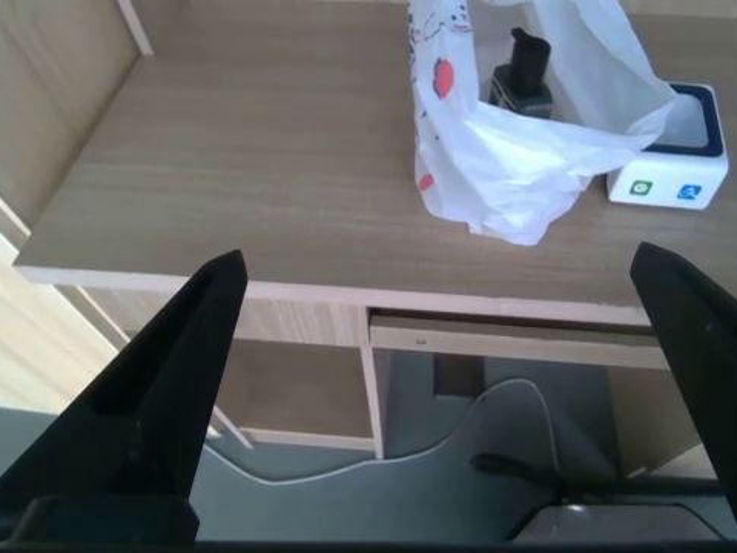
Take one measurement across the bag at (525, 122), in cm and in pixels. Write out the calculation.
Actual span ≈ 20.1 cm
Opposite edges: (415, 122), (664, 122)
Apparent span = 664 - 415 = 249 px
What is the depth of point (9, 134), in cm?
47.2
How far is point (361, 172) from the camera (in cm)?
51.5
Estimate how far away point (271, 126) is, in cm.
55.6
